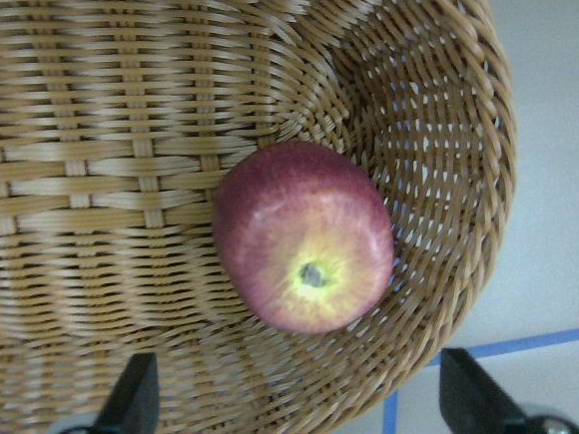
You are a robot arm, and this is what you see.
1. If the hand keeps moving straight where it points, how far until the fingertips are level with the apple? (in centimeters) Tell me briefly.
About 1.9 centimeters, forward only.
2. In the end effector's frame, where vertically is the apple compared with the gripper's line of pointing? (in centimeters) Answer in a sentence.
Jog 4.1 centimeters up.
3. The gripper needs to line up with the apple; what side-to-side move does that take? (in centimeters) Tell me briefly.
About 0.4 centimeters right, I think.
